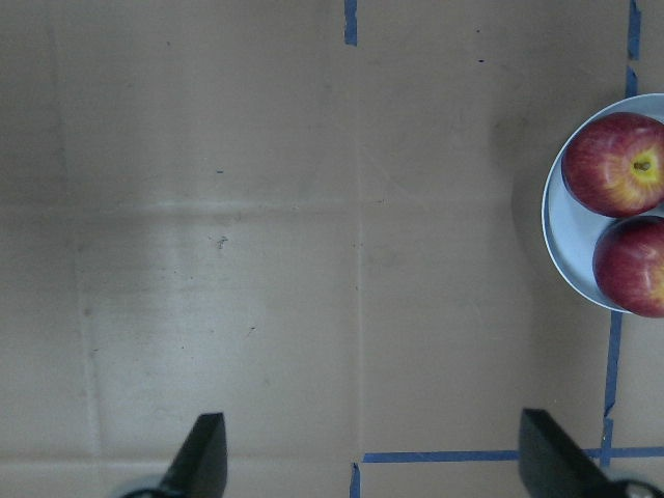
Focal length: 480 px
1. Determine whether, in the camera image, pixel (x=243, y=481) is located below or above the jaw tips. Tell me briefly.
In the camera image, pixel (x=243, y=481) is below the jaw tips.
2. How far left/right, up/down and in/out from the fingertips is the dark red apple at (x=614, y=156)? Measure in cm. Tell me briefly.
Roughly 18.5 centimetres right, 10.5 centimetres up and 19.4 centimetres forward.
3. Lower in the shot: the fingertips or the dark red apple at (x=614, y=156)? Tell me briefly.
In the shot, the fingertips appear lower than the dark red apple at (x=614, y=156).
